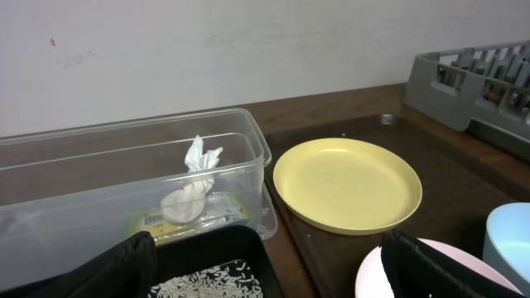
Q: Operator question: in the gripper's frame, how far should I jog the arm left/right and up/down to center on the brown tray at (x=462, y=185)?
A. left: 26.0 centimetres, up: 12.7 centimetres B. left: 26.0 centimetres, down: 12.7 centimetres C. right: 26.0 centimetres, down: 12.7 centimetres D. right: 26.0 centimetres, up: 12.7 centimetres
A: C
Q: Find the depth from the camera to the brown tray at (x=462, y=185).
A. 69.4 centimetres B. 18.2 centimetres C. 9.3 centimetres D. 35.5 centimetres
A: D
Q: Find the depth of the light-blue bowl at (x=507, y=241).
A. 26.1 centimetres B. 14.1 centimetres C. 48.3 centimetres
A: A
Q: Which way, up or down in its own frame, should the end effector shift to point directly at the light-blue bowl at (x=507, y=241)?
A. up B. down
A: B
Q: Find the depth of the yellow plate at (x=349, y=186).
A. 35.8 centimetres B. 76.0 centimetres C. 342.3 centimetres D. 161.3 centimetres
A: A
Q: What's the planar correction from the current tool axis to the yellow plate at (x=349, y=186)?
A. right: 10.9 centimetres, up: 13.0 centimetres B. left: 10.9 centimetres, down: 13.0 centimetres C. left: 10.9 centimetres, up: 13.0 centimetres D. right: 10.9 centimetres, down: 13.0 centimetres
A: D
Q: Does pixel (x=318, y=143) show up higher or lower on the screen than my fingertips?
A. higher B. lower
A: A
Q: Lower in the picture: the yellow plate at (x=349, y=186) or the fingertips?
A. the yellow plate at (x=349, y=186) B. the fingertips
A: B
